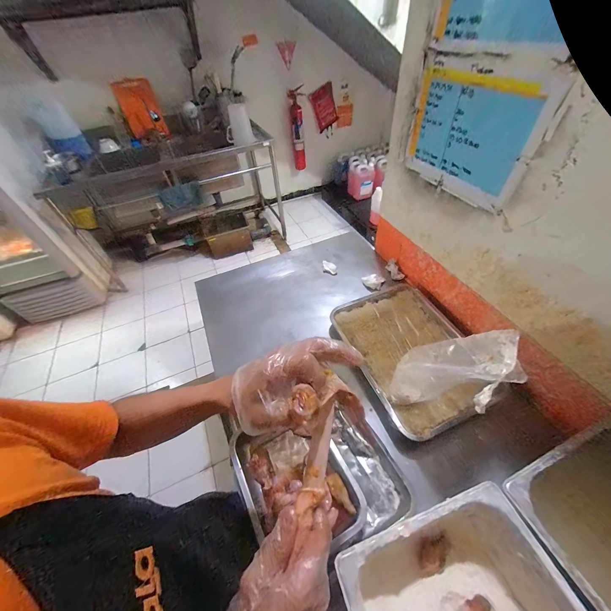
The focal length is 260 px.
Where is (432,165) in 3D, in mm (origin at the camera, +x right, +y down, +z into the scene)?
(300, -330, 616)

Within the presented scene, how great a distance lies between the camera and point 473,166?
0.52 metres

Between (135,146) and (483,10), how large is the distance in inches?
91.66

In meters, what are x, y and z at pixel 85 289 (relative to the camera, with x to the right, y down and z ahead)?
(-1.667, -0.120, 1.980)

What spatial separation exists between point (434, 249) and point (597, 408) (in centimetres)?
44.7

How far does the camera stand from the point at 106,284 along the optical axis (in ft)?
6.91

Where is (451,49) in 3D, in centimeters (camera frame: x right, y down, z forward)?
(26.8, -47.3, 48.2)

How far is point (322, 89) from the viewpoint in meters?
2.25

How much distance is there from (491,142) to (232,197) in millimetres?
2433

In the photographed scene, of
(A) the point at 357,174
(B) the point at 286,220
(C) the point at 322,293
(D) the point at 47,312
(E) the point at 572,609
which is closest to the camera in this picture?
(E) the point at 572,609

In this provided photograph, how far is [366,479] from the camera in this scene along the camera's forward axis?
522 millimetres

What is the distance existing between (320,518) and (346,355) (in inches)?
6.28

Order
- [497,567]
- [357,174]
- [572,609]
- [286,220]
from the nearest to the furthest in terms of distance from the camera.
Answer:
[572,609], [497,567], [357,174], [286,220]

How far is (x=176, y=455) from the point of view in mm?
1284

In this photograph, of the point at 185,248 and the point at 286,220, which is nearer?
the point at 185,248

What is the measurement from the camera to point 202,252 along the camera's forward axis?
7.781 ft

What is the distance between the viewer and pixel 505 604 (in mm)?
390

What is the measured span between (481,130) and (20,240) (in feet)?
8.20

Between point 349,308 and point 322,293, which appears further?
point 322,293

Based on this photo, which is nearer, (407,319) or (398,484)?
(398,484)

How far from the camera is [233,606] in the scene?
23.5cm

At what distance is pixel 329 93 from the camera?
7.473ft

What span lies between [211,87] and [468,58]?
1925 mm
